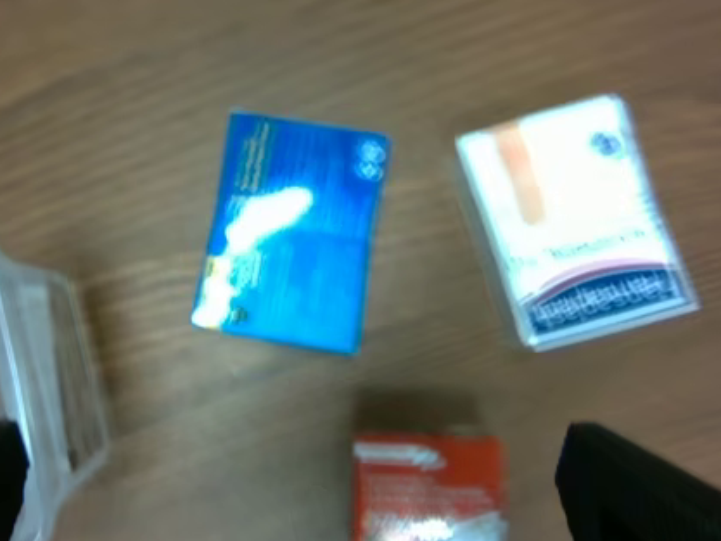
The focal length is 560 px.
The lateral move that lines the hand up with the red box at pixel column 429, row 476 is 6.7 cm to the right.
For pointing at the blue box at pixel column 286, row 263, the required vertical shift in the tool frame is down.
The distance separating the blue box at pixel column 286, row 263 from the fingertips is 18.5 cm.
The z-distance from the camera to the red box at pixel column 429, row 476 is 26.1 cm.
